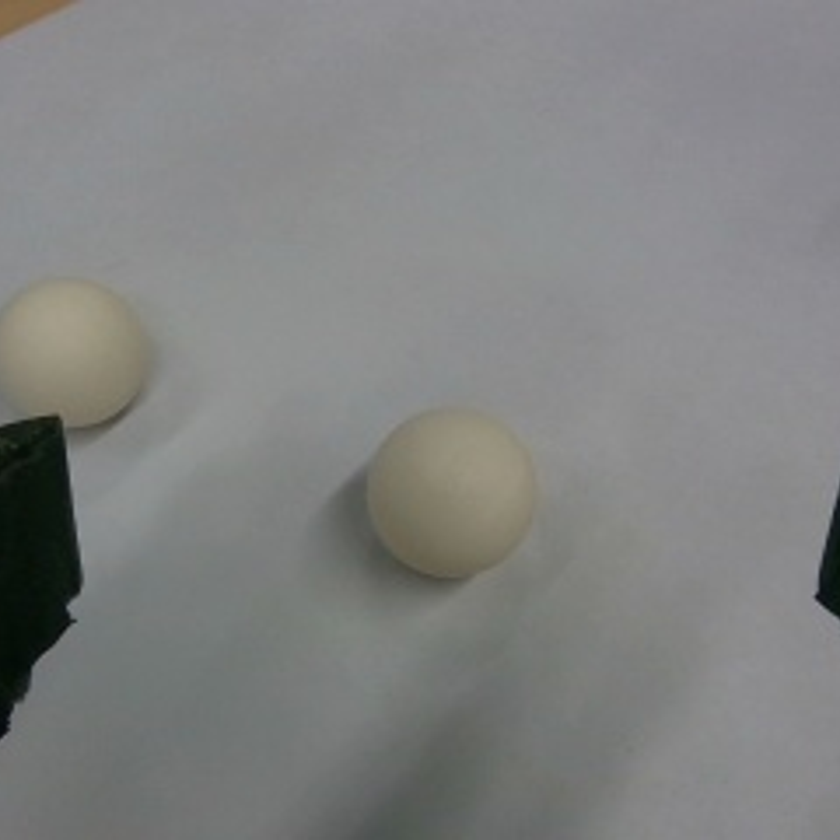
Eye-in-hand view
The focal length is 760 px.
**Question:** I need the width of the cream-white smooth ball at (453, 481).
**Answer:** Around 3.8 cm

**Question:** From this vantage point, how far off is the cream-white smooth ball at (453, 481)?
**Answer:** Around 16.5 cm

